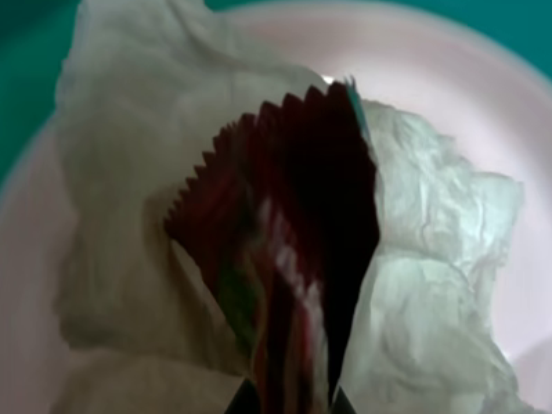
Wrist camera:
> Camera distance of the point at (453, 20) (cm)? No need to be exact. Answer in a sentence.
The distance from the camera to the point at (453, 20) is 14 cm.
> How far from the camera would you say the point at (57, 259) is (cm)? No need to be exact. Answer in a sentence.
From the lens, the point at (57, 259) is about 14 cm away.
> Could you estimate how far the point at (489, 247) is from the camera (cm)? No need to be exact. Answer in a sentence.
The distance between the lens and the point at (489, 247) is 12 cm.
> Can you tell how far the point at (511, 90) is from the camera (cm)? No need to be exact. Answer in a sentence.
The camera depth at the point at (511, 90) is 13 cm.
